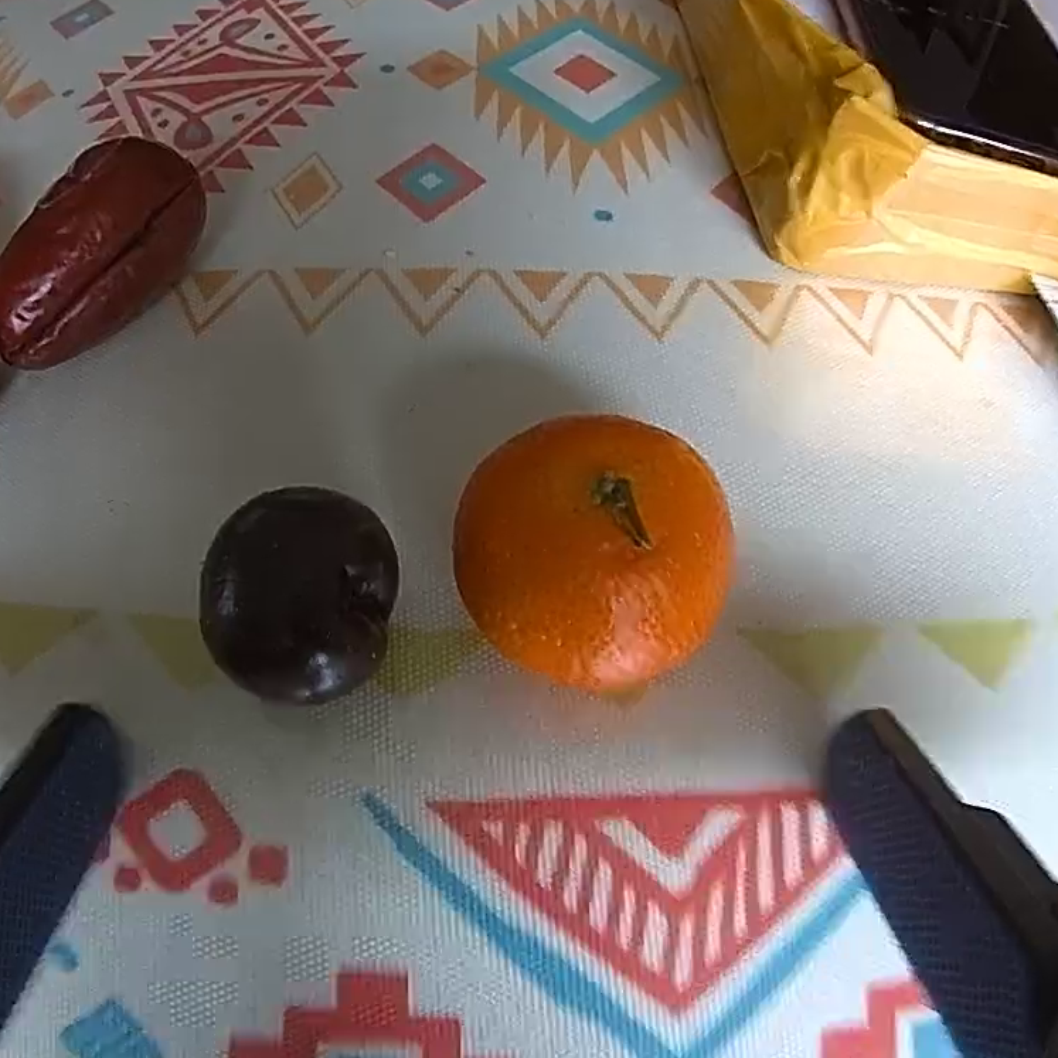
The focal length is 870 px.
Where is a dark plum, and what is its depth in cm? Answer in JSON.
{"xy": [299, 596], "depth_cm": 10.5}
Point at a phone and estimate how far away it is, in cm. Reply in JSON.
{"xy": [962, 31], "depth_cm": 19.8}
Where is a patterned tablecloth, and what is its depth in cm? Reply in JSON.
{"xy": [587, 972], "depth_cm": 9.8}
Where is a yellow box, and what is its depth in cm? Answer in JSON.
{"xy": [827, 150], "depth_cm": 13.3}
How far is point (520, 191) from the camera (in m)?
0.173
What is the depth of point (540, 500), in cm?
10.3
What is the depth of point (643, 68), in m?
0.199
